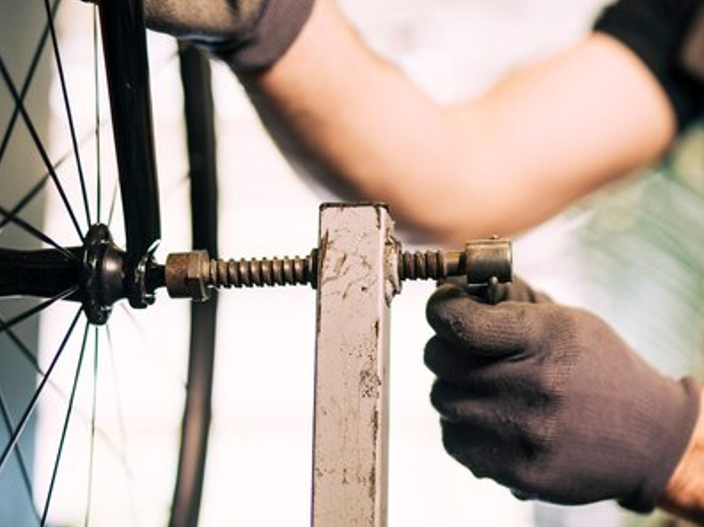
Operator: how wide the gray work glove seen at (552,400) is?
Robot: approx. 8.5 cm
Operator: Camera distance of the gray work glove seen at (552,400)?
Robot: approx. 72.1 cm
